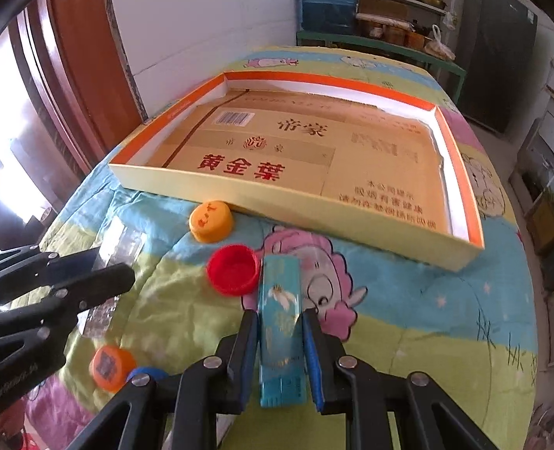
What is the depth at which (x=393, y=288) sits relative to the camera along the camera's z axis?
12.5cm

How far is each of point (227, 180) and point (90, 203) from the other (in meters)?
0.174

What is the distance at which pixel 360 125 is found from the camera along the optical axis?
226 mm

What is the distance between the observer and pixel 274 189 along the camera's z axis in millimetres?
134

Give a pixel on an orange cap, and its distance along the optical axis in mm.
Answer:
(111, 368), 92 mm

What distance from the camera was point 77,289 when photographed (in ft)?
0.282

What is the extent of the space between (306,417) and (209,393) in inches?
2.40

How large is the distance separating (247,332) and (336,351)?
0.038 metres

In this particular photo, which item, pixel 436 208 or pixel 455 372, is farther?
pixel 436 208

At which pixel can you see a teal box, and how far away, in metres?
[281, 327], 0.105 metres

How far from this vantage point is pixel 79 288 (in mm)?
87

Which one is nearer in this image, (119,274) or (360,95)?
(119,274)

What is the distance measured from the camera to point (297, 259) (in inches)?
5.14

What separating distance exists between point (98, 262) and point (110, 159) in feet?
0.640

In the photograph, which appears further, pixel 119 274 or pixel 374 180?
pixel 374 180

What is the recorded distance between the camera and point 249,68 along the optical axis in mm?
409

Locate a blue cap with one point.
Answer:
(146,374)

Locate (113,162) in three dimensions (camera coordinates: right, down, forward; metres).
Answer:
(-0.150, -0.063, 0.179)

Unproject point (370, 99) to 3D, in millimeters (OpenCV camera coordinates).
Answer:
(118, -165, 261)

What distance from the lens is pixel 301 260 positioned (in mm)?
140
